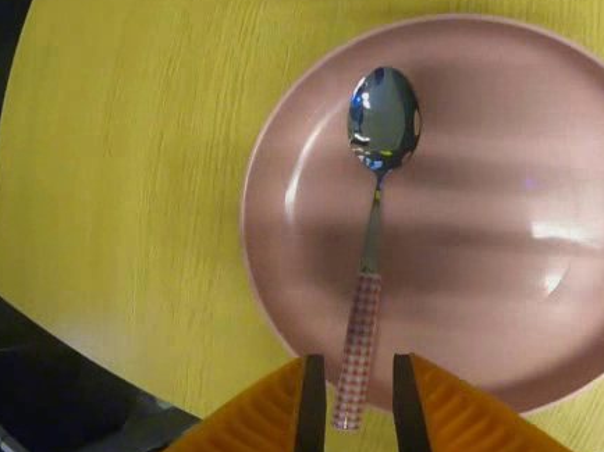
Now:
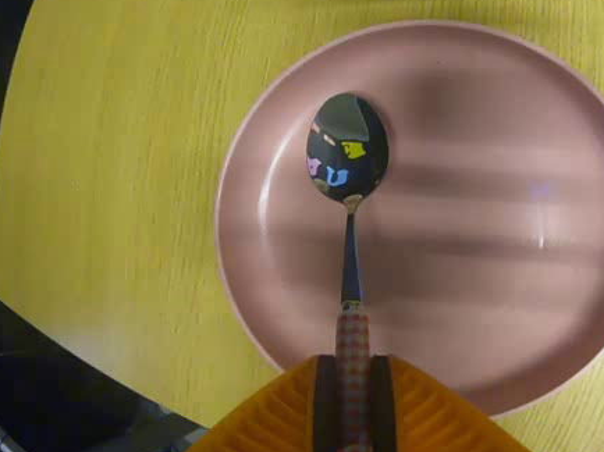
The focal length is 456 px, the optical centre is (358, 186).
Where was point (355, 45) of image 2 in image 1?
[383, 37]
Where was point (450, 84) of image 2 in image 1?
[480, 77]
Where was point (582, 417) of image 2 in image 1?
[602, 413]
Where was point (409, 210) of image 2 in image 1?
[435, 205]
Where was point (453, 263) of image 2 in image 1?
[479, 259]
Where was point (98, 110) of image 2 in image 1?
[105, 102]
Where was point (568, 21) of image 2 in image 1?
[593, 19]
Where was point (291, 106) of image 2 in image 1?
[320, 98]
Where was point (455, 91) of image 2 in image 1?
[485, 84]
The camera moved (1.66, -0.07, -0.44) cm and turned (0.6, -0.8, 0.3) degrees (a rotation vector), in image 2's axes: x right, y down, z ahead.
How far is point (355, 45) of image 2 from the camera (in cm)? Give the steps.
Match in image 1: (383, 37)
Lens distortion: too large to triangulate
Estimated depth ≈ 22.3 cm
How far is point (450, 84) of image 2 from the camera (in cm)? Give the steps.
Match in image 1: (480, 77)
Lens distortion: too large to triangulate
Estimated depth ≈ 22.0 cm
